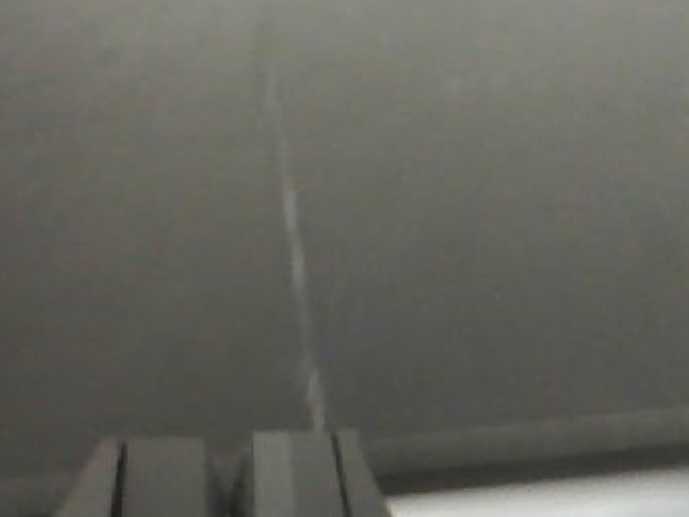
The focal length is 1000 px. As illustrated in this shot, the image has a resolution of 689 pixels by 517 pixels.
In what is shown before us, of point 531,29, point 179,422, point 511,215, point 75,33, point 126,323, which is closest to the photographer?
point 179,422

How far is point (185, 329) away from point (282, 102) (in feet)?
0.53

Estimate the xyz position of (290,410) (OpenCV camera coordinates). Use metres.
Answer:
(-0.016, 0.046, 0.302)

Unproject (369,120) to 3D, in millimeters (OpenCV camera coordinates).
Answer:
(11, -60, 442)

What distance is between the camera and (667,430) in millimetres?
295

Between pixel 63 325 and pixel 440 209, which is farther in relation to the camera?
pixel 440 209

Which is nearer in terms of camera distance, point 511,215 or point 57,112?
point 511,215

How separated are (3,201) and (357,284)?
162mm

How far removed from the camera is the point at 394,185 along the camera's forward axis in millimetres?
398

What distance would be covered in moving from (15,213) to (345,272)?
0.14m

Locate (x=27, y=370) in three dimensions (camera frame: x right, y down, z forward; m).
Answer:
(-0.104, 0.037, 0.322)

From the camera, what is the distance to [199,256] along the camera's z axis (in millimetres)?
368

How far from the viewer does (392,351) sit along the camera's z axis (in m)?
0.32

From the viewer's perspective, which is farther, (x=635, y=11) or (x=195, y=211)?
(x=635, y=11)

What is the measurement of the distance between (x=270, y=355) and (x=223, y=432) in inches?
1.41

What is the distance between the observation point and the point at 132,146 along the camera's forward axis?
0.44 meters

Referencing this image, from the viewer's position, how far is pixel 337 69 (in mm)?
483

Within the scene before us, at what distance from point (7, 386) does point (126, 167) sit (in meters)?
0.14

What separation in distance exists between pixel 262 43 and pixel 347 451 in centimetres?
42.5

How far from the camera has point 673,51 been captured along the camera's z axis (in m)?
0.47

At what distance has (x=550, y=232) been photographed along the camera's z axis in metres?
0.37

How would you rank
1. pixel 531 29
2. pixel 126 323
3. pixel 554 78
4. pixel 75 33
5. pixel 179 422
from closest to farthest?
pixel 179 422 → pixel 126 323 → pixel 554 78 → pixel 531 29 → pixel 75 33

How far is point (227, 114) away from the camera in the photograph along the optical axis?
455 millimetres
